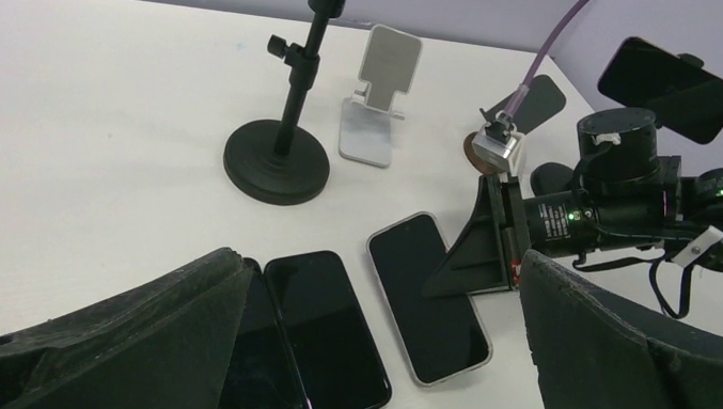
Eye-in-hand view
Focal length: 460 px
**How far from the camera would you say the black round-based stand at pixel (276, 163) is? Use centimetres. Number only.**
49.0

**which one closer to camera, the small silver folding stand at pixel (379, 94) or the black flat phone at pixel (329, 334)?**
black flat phone

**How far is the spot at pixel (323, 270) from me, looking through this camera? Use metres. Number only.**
0.436

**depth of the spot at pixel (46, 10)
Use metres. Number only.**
0.541

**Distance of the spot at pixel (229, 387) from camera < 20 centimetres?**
No

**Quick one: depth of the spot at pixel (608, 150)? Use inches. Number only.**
13.2

